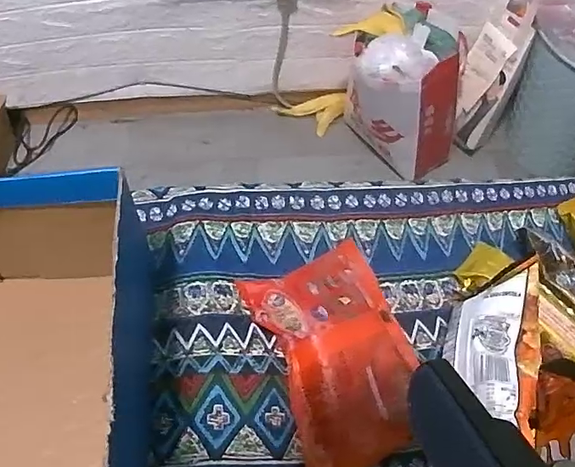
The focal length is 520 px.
Seen from the camera, the surface at column 422, row 33 lies at a depth of 802 mm.
The direct distance between the surface at column 333, row 405 and the surface at column 556, row 176 works out to 884 mm.
The surface at column 556, row 176 is at a depth of 977 mm.
Of the surface at column 30, row 160 and the surface at column 408, row 357, the camera is farther from the surface at column 30, row 160.
Ranking the surface at column 444, row 156 and the surface at column 333, row 405 by depth, the farther comes out as the surface at column 444, row 156.
Taking depth into account, the surface at column 444, row 156 and the surface at column 422, row 33 are 247 mm apart.
In this image, the depth of the surface at column 461, row 313 is roughly 338 mm.
